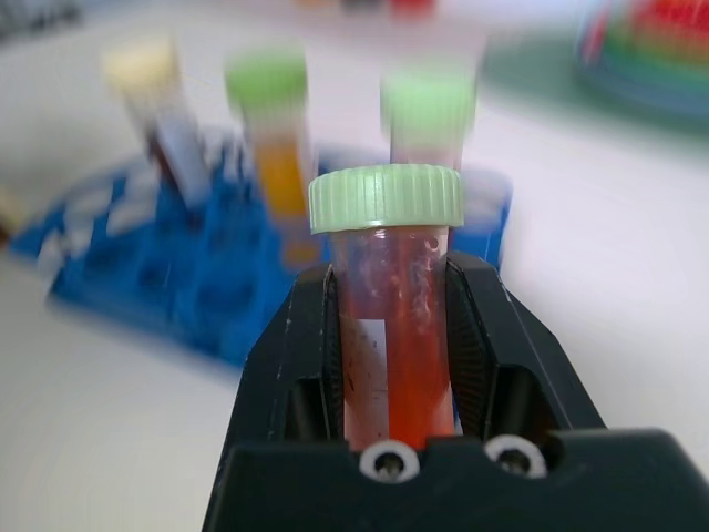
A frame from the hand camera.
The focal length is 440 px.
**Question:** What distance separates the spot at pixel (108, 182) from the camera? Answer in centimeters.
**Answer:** Looks like 26.8 centimeters.

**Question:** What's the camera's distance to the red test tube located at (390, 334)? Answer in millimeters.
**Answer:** Its depth is about 90 millimeters.

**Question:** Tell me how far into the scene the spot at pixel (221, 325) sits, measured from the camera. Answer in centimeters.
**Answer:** Close to 18.7 centimeters.

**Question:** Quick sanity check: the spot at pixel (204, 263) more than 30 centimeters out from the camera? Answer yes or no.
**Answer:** no

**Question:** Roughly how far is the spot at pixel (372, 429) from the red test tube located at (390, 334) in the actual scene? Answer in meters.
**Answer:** It's about 0.021 meters.

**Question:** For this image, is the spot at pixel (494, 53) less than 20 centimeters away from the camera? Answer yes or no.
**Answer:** no

